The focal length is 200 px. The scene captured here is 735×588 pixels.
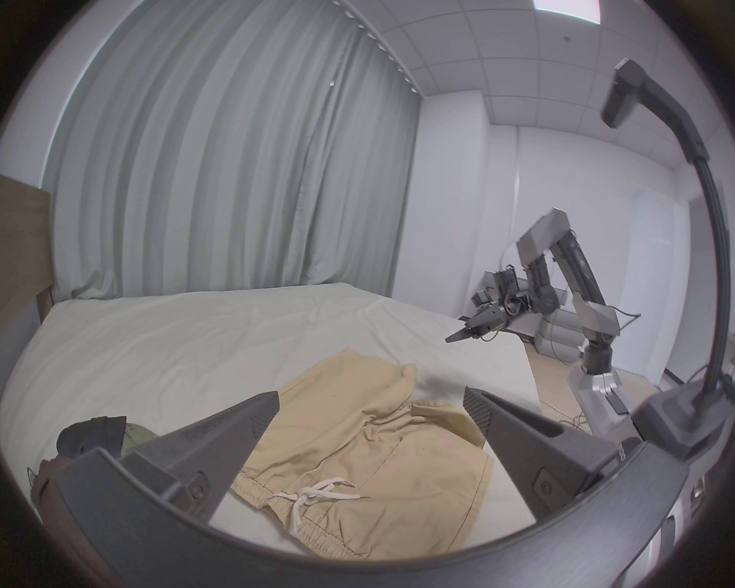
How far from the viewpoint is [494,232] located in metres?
2.236

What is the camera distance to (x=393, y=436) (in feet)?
1.050

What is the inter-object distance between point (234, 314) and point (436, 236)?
2.056 m

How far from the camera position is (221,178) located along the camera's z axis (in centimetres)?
80.5

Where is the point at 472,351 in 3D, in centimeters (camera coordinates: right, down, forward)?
(42.5, 23.1, 72.8)

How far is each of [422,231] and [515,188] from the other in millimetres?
1472

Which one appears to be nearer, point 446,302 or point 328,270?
point 328,270

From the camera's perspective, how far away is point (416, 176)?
2093 millimetres

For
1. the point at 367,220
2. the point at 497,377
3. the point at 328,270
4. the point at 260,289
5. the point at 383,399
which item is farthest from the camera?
the point at 367,220

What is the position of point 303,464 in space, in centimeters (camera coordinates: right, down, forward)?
(-9.1, 24.3, 22.2)

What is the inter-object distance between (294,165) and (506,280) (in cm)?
135.1

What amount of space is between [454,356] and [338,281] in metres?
1.277

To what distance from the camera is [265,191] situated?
3.378 ft

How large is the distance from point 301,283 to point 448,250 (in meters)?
1.581

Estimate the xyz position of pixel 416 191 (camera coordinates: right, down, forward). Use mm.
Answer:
(576, -1200, 2121)

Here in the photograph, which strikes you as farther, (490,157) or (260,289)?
(490,157)

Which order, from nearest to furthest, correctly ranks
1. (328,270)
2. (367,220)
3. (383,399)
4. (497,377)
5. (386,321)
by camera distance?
(383,399)
(497,377)
(386,321)
(328,270)
(367,220)

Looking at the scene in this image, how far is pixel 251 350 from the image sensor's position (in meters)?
0.499

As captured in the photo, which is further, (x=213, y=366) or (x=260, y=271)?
(x=260, y=271)

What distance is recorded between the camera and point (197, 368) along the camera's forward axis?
362mm

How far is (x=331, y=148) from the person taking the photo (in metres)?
1.252

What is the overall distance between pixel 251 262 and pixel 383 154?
5.090ft

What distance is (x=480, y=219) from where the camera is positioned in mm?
2187
